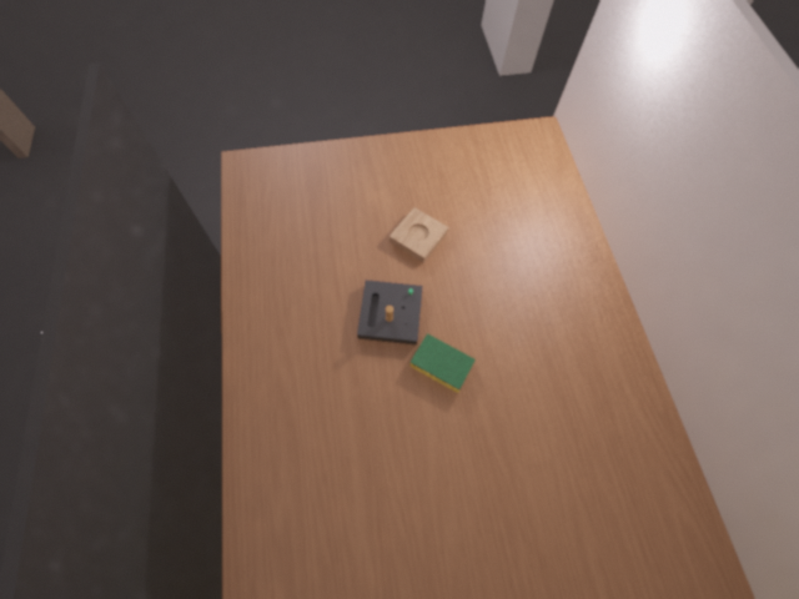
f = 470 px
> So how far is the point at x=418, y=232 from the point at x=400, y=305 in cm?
About 19.2 cm.
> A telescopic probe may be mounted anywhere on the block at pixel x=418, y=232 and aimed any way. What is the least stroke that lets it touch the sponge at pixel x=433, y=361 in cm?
About 17.9 cm.
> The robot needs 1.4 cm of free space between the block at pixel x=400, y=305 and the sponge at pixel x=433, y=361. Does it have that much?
No.
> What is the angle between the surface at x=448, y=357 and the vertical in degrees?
About 90 degrees.
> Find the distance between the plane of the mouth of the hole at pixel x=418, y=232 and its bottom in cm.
About 0.8 cm.
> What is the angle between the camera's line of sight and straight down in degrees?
About 25 degrees.
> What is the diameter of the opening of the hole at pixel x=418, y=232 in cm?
About 4.8 cm.
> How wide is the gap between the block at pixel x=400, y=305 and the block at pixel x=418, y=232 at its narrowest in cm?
About 6.9 cm.
